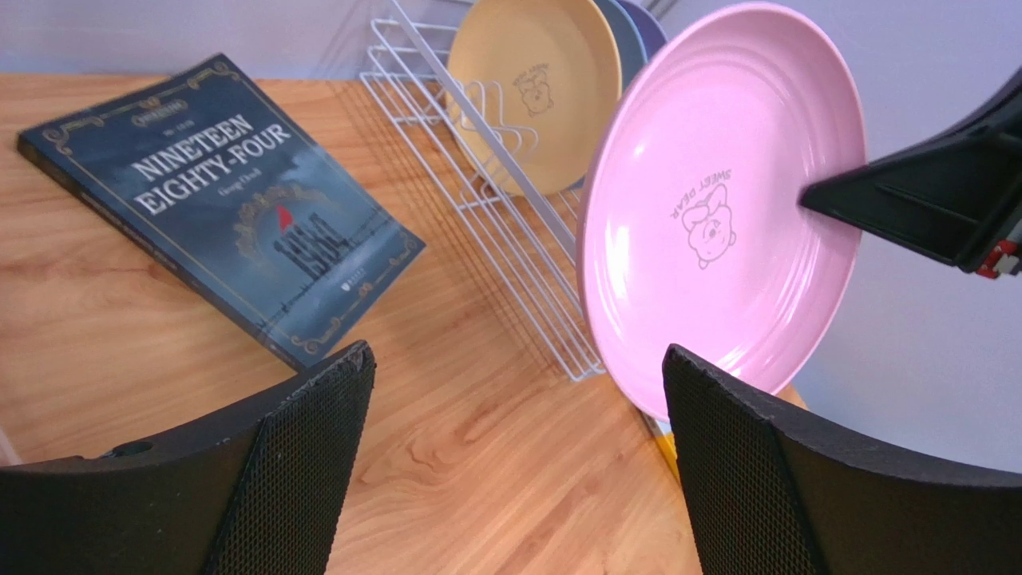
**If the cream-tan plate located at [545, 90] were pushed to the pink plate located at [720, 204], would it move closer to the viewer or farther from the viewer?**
closer

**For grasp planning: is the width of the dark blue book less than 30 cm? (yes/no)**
yes

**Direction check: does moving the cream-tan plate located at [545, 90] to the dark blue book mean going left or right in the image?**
left

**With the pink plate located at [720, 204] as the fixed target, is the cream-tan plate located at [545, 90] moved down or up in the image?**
down

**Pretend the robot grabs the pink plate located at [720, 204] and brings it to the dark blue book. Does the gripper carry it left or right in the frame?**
left

